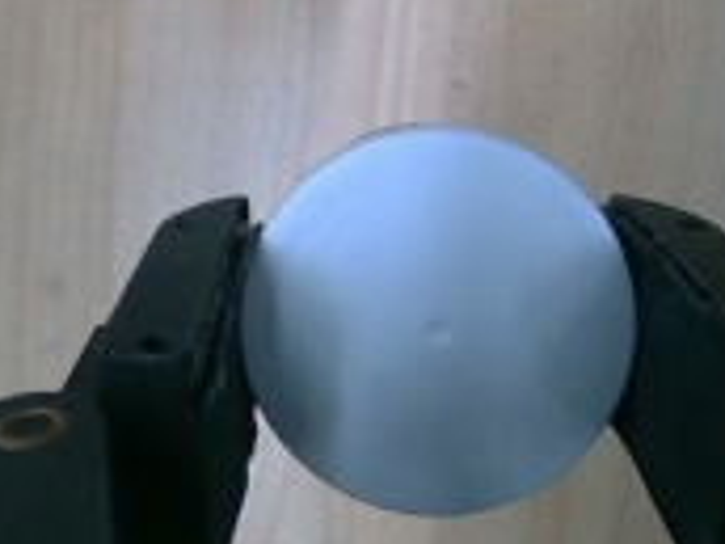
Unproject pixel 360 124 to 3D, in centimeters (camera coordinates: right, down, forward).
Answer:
(-0.1, -3.7, 22.4)

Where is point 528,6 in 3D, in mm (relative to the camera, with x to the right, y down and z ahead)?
(40, -64, 216)

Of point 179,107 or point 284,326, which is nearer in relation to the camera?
point 284,326

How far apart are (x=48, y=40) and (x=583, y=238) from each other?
18.0 cm

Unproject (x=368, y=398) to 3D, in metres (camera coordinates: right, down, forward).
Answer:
(0.001, 0.013, 0.092)

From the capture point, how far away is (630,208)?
9.8cm

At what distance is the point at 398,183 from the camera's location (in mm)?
90

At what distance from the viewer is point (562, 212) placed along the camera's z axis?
0.091 m

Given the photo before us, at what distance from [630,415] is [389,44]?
145 mm

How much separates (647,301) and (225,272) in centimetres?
4.2

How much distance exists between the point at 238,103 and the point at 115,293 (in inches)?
2.31

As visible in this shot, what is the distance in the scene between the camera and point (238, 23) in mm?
223

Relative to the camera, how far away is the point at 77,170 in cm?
23.3

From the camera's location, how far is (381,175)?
0.296ft

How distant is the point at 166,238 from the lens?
0.095 meters

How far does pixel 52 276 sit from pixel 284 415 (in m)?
0.162

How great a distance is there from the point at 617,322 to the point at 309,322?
3.1 cm

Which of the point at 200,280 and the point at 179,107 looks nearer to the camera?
the point at 200,280

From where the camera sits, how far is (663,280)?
8.7 cm

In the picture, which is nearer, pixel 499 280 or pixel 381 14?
pixel 499 280

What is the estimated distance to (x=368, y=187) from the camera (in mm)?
90
